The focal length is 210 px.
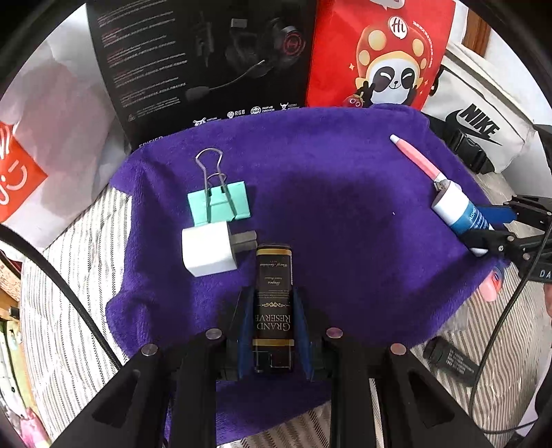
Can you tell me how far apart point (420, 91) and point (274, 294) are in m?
0.370

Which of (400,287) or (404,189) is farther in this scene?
(404,189)

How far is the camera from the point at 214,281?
13.1cm

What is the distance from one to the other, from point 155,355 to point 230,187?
0.114m

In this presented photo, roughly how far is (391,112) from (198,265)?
267mm

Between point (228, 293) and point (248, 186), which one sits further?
point (248, 186)

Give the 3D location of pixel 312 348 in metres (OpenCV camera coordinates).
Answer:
(0.015, 0.042, 0.072)

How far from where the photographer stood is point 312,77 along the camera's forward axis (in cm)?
18.3

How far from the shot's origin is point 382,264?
140 millimetres

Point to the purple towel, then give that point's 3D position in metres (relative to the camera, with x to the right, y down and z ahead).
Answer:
(328, 214), at (0.043, -0.019, 0.159)

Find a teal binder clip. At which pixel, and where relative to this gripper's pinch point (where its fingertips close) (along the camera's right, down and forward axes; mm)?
[219, 203], offset (-37, -60, 13)

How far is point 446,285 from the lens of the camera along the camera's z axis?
0.428ft

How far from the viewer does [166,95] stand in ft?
0.486

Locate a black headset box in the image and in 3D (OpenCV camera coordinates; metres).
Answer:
(207,62), at (-0.059, -0.162, 0.136)

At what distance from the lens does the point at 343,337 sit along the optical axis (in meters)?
0.073

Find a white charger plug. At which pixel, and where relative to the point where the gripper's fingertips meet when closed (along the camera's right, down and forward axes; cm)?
(209, 253), offset (-3.5, -2.7, -1.7)

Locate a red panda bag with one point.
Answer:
(383,55)

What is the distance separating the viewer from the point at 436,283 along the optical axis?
0.132 m

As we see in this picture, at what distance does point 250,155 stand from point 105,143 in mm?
157

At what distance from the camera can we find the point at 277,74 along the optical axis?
17.3cm

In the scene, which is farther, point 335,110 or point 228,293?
point 335,110

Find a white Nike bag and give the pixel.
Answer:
[480,131]

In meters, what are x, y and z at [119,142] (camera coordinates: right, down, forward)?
(-0.166, -0.105, 0.168)
